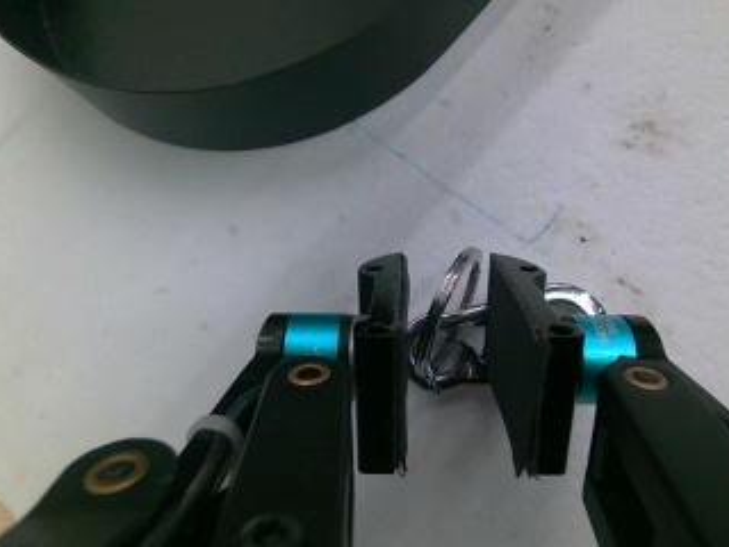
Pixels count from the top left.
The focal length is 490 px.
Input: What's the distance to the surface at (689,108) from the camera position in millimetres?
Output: ~120 mm
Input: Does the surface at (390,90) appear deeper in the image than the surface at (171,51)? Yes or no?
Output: No
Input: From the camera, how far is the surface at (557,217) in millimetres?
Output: ~120 mm
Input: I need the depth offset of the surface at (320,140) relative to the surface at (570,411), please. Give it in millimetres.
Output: ~68 mm
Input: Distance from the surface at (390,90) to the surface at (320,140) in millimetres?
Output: ~24 mm
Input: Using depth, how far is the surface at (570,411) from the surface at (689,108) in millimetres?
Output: ~96 mm
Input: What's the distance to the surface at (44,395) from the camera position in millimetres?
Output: ~134 mm
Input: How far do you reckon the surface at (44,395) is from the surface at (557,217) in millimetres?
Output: ~140 mm
